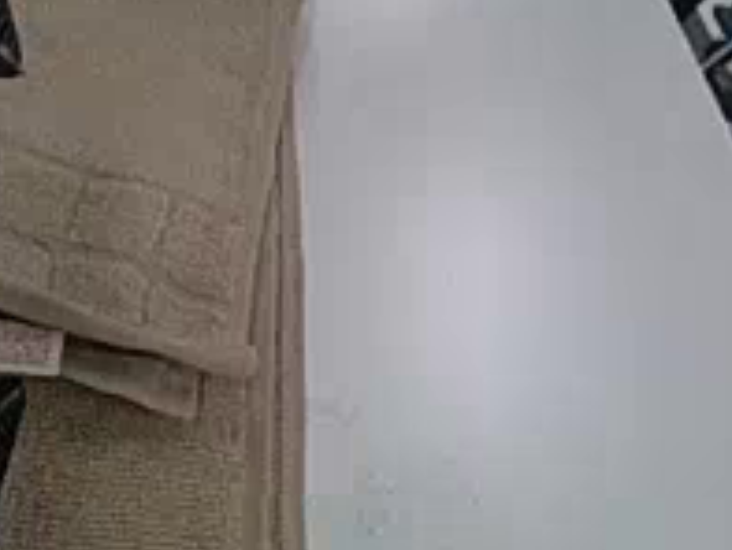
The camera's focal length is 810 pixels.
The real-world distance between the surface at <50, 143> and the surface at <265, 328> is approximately 9.2 centimetres.
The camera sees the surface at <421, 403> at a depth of 29.0 centimetres.
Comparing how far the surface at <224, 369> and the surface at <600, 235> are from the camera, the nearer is the surface at <224, 369>.
